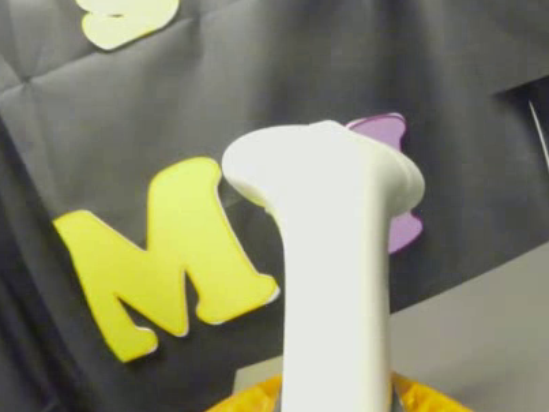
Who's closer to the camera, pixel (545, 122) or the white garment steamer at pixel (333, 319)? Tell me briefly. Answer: The white garment steamer at pixel (333, 319), by the look of it.
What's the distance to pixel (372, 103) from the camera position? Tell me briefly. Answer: The depth is 29.9 inches.
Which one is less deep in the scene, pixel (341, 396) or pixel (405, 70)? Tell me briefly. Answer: Pixel (341, 396) is the nearer one.
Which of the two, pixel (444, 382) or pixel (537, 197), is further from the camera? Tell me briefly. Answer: Pixel (537, 197), by depth.
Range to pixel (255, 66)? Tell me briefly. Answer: About 29.4 inches.
